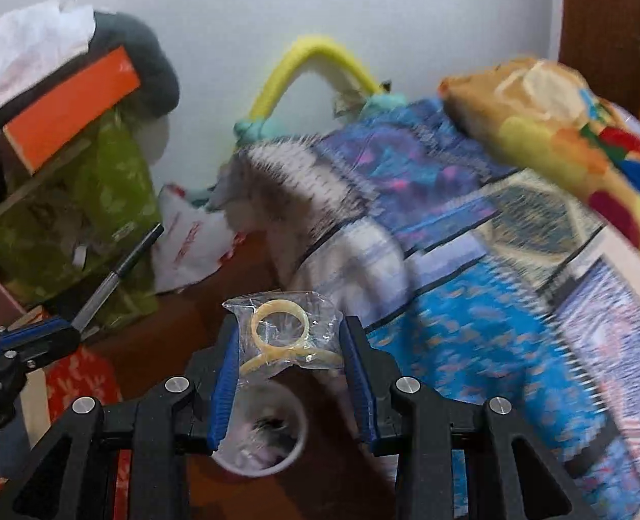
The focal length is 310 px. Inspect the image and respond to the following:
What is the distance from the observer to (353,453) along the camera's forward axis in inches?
23.33

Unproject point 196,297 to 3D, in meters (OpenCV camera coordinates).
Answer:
(-0.370, 0.117, 0.894)

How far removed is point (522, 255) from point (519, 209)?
9.4cm

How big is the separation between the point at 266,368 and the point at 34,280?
0.705m

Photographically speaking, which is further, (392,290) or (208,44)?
(208,44)

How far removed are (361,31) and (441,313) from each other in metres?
1.180

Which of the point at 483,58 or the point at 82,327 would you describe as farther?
the point at 483,58

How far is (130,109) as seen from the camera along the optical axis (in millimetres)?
689

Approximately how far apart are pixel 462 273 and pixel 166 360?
30.18 inches

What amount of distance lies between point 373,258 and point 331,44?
98.0cm

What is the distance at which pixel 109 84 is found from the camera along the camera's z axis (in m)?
0.386

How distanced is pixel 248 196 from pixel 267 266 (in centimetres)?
43.2

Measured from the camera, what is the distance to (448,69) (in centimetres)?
134.3

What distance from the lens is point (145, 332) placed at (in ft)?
2.674

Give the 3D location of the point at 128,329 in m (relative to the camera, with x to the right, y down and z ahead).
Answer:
(-0.583, 0.220, 0.823)

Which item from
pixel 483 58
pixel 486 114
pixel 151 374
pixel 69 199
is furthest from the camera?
pixel 483 58

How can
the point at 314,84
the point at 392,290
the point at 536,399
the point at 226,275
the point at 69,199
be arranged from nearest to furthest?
the point at 536,399 → the point at 392,290 → the point at 69,199 → the point at 226,275 → the point at 314,84

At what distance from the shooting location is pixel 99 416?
5.7 centimetres

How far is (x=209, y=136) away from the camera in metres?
0.985

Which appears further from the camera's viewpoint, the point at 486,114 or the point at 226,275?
the point at 226,275

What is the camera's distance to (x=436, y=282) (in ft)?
1.043

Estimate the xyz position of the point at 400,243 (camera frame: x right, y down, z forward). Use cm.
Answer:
(8.9, -1.8, 34.0)

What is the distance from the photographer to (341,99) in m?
1.163
